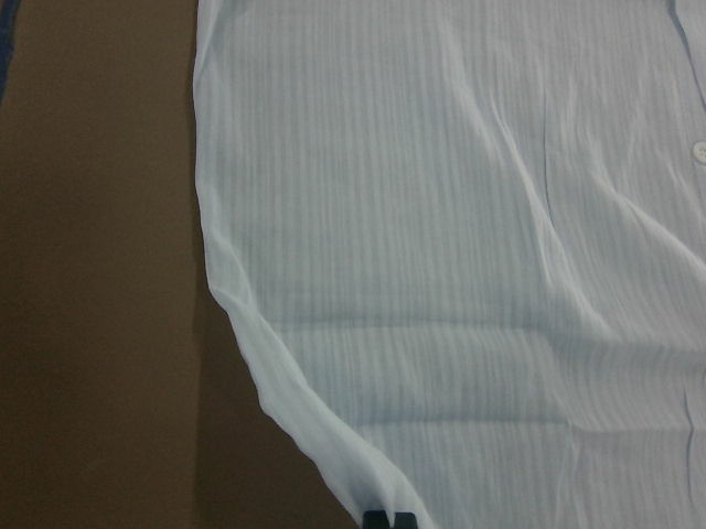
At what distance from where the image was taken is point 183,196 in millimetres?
221

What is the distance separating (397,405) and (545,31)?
0.210 metres

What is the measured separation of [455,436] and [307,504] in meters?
0.065

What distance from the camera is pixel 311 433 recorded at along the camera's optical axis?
0.568 feet

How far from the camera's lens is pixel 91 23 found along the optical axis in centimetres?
23.5

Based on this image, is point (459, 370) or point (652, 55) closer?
point (459, 370)

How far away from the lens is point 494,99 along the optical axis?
255 millimetres

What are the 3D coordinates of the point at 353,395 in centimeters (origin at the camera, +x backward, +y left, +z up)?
(-20.7, 0.0, -5.2)

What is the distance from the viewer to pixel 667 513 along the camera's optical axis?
21.7 centimetres

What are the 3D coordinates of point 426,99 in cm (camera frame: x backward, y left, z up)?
(-24.9, -3.5, 8.1)

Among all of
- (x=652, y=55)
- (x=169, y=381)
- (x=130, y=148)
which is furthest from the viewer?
(x=652, y=55)

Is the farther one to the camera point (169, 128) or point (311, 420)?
point (169, 128)

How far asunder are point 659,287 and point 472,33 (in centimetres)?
15.6

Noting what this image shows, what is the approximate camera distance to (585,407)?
0.223m

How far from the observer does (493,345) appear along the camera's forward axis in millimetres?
223

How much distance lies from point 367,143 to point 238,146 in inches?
2.31

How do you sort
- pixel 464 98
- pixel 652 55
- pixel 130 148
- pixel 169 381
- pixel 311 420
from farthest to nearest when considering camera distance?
pixel 652 55, pixel 464 98, pixel 130 148, pixel 169 381, pixel 311 420

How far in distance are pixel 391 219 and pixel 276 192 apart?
0.052 meters

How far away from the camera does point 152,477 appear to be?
0.191 metres

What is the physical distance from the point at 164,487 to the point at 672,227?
0.840ft

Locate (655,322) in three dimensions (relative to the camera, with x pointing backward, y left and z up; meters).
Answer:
(-0.238, -0.140, -0.026)

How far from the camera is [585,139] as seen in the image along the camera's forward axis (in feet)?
0.847
